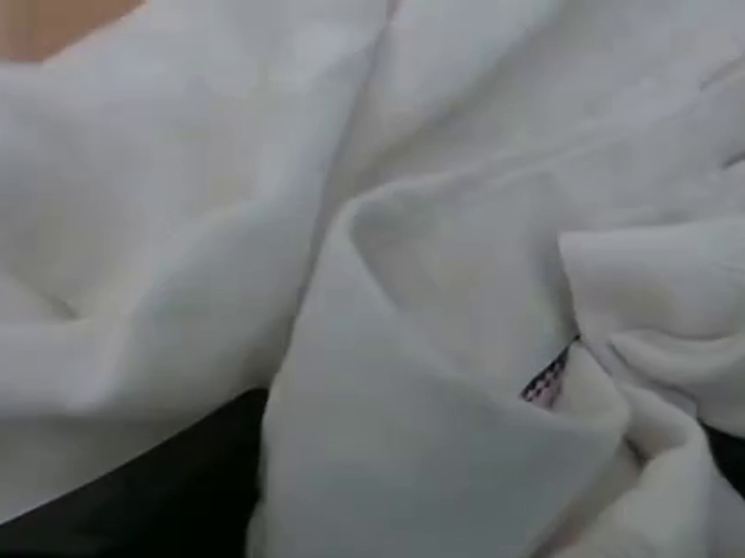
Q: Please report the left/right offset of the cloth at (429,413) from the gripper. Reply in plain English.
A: The lateral move that lines the hand up with the cloth at (429,413) is 0.3 inches left.
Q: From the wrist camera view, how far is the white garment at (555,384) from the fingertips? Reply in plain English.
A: The white garment at (555,384) lies roughly 0.9 inches from the fingertips.
